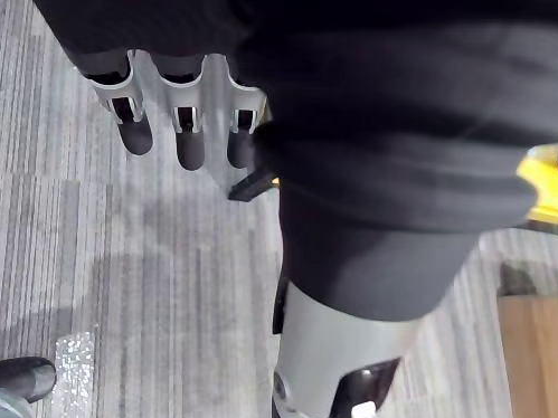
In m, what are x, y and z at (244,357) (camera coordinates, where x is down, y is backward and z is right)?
(0.290, -0.660, -0.070)

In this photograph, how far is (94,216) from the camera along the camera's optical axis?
22.84 inches

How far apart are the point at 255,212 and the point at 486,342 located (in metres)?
0.91

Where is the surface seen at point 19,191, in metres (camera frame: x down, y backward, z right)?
(-0.029, -0.535, -0.431)

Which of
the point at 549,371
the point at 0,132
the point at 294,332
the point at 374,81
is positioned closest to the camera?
the point at 374,81

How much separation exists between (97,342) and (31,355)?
3.58 inches

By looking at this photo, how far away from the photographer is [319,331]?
8.5 cm

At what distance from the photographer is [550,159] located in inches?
46.13

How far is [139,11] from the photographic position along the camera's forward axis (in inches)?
2.32

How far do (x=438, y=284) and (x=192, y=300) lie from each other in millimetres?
618

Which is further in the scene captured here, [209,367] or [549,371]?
[549,371]

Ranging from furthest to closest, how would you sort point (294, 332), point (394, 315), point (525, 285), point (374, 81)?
point (525, 285)
point (294, 332)
point (394, 315)
point (374, 81)

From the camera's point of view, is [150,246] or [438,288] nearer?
[438,288]

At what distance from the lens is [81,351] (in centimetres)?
52.5

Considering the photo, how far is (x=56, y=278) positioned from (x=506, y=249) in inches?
58.28

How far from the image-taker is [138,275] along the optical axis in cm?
59.3

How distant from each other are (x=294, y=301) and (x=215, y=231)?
619 mm

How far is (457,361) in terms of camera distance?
1019 millimetres

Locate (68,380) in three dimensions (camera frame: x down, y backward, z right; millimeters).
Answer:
(268, -510, -329)

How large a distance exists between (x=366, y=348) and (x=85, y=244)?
59.2cm

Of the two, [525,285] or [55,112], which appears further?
[525,285]

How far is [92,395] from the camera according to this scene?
0.52 m

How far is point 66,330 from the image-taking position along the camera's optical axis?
0.52 m
